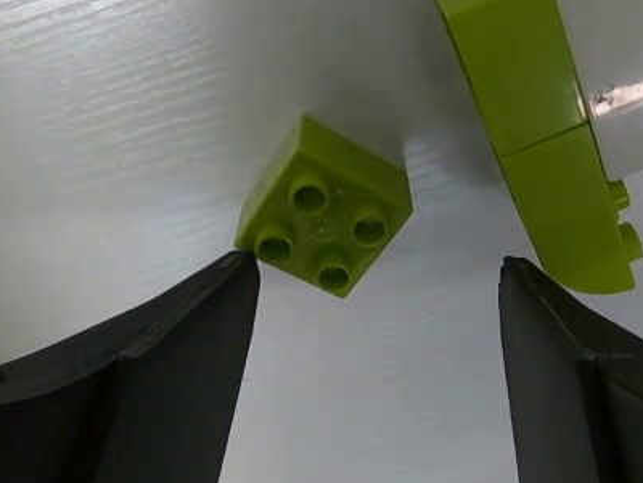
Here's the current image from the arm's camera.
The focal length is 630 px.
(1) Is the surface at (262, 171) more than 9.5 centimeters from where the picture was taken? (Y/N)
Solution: Y.
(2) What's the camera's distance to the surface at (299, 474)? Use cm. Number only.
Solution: 23.4
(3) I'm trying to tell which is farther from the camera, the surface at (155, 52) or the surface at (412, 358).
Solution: surface at (412, 358)
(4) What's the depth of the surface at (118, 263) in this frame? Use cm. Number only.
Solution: 18.2
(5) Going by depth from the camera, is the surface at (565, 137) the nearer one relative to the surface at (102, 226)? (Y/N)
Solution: Y.
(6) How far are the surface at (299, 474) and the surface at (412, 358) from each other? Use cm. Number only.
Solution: 6.7
